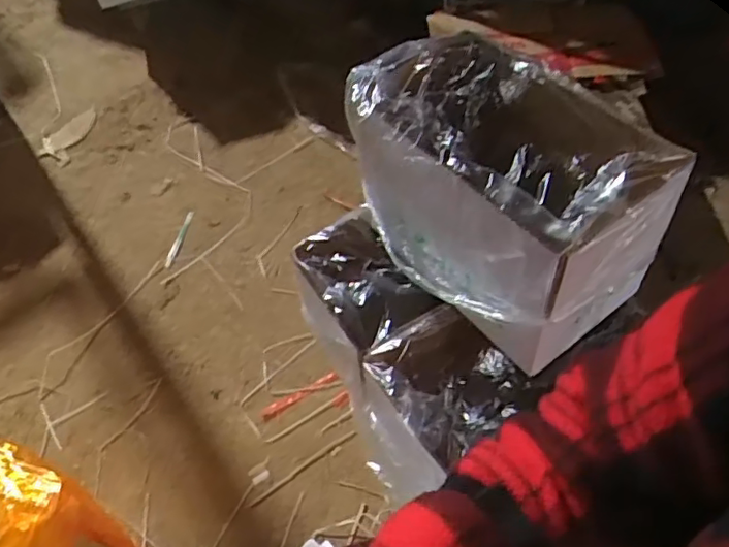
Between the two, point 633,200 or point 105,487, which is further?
point 105,487

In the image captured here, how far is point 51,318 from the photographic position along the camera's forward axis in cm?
194.6

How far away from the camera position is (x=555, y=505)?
0.335 metres

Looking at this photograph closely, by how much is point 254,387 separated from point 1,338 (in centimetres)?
89.4

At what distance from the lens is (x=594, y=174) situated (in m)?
0.898

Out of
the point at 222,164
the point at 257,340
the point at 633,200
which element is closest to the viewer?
the point at 633,200

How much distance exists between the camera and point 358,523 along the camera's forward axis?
4.659 feet

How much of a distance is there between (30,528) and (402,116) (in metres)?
0.863

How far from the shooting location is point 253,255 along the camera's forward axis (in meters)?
2.006

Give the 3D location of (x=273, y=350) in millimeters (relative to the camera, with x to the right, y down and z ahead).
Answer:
(-250, 211, 1726)

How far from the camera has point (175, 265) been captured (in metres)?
1.961

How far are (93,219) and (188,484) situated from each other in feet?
3.932

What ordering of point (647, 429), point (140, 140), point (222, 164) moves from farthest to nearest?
point (140, 140), point (222, 164), point (647, 429)

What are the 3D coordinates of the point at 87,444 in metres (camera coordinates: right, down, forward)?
(-0.698, 0.430, 1.586)

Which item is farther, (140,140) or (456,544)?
(140,140)

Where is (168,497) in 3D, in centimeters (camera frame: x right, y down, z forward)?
(-45.9, 52.7, 147.7)

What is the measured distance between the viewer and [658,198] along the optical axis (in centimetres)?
78.8

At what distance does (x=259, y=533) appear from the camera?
4.758ft

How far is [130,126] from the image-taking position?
2544 millimetres

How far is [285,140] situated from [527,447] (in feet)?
6.859

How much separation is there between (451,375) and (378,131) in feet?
1.336

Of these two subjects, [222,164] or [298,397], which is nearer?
[298,397]

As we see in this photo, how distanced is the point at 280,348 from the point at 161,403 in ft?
1.108
